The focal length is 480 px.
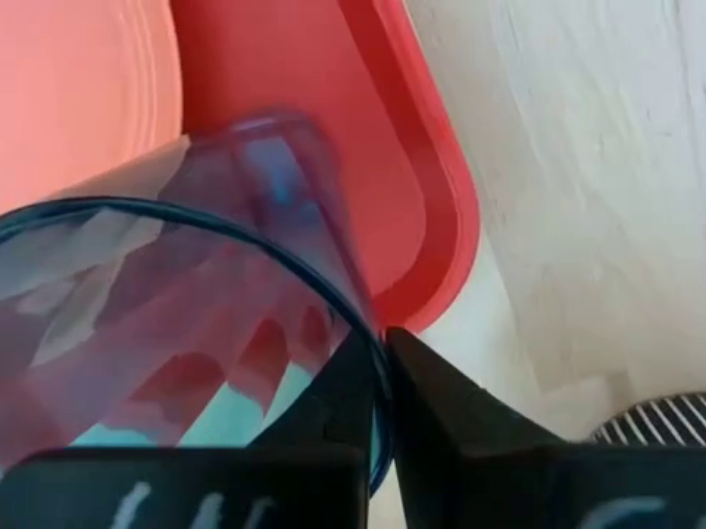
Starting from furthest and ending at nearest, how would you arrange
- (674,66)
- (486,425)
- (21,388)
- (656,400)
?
(656,400) → (674,66) → (21,388) → (486,425)

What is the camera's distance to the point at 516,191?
219 millimetres

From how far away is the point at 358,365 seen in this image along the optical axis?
84 millimetres

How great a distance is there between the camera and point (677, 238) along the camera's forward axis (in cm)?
22.5

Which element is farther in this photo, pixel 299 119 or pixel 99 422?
pixel 299 119

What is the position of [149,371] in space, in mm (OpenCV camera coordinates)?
(-55, 29, 125)

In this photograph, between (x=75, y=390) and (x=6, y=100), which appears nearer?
(x=75, y=390)

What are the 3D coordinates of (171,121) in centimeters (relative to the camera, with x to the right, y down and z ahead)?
(-8.0, -6.3, 20.3)

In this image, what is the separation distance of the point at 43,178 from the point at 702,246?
0.313m

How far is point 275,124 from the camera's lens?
8.19 inches

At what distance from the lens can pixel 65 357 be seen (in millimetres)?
114

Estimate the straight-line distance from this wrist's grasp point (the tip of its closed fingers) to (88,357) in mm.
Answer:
73

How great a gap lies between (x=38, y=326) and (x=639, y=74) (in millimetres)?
226

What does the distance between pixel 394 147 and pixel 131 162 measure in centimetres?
11.4

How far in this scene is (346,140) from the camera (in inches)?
8.29

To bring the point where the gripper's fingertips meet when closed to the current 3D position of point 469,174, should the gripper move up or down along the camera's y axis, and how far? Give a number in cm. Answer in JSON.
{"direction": "up", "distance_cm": 5.6}

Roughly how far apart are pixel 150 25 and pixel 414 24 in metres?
0.105

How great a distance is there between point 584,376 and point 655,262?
0.237ft

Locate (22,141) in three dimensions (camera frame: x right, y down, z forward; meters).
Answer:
(-0.156, -0.058, 0.213)

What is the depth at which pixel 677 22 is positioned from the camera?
0.607ft

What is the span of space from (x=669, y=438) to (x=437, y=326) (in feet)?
0.416

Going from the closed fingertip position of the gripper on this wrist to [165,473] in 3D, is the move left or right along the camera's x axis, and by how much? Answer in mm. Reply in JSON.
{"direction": "left", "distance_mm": 18}

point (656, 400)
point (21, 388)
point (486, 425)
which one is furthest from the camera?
point (656, 400)

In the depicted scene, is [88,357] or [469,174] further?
[469,174]

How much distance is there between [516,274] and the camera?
0.238 metres

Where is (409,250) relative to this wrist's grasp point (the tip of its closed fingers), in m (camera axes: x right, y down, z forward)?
(0.023, -0.026, 0.123)

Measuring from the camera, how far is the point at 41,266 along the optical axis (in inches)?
4.15
